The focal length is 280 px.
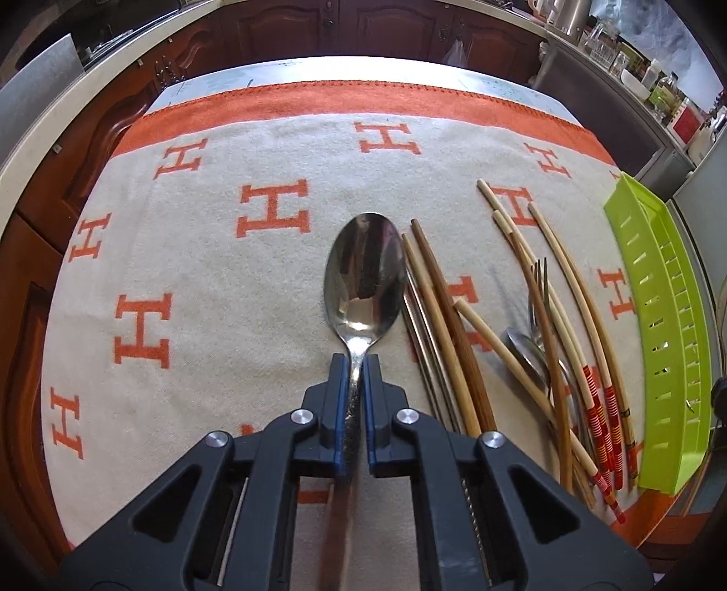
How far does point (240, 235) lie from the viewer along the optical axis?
0.155 meters

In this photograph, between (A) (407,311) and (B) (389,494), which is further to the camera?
(A) (407,311)

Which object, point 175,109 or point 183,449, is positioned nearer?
point 183,449

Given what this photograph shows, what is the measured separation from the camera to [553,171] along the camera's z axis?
208mm

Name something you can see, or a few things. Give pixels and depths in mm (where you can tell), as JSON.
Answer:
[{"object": "green tray", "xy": [658, 328]}, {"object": "fork", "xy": [540, 282]}, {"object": "large steel spoon", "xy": [364, 277], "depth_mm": 123}]

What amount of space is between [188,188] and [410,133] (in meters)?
0.182

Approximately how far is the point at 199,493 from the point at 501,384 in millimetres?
142

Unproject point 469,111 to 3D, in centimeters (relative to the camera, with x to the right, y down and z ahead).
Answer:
(12.0, -18.4, 23.5)

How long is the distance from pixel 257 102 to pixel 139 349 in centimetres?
24.0

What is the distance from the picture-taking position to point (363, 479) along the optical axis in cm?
10.6

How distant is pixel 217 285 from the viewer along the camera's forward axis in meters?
0.142

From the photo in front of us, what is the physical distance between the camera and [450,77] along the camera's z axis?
28.2 cm

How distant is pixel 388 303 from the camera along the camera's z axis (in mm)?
124

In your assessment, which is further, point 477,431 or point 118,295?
point 118,295

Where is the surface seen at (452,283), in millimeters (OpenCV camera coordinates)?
(54, -1, 150)

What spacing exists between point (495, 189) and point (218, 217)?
0.198m

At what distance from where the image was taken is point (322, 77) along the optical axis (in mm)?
253

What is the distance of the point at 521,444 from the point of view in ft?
0.370
